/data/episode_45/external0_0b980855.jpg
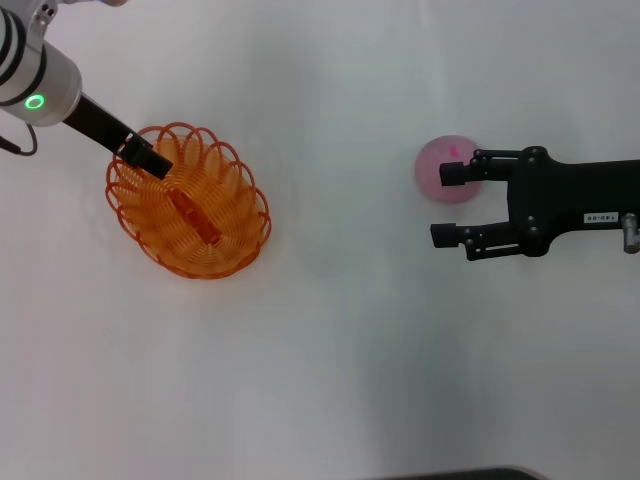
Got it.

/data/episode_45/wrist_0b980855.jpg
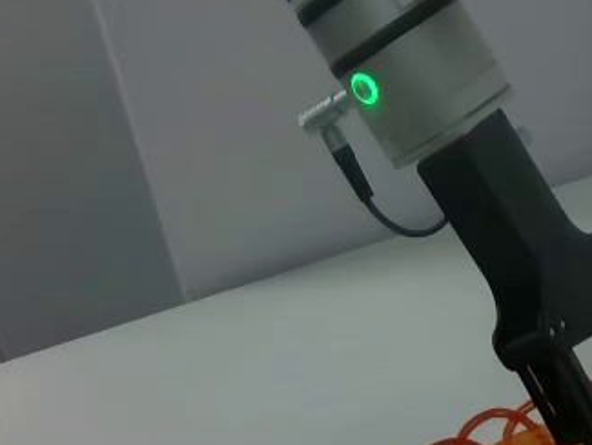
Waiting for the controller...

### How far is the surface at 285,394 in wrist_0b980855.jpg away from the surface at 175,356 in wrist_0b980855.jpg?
It's about 13.9 centimeters.

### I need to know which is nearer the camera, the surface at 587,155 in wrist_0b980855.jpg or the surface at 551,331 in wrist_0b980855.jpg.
The surface at 551,331 in wrist_0b980855.jpg is nearer.

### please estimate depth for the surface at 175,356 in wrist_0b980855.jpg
It's 77.8 centimeters away.

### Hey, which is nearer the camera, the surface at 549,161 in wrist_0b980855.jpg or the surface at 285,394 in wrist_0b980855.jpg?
The surface at 285,394 in wrist_0b980855.jpg sits closer.

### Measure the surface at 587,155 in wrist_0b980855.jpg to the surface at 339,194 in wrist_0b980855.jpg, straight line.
Best guess: 22.7 centimeters.

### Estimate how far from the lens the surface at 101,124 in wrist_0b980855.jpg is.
Maybe 115.4 centimeters.

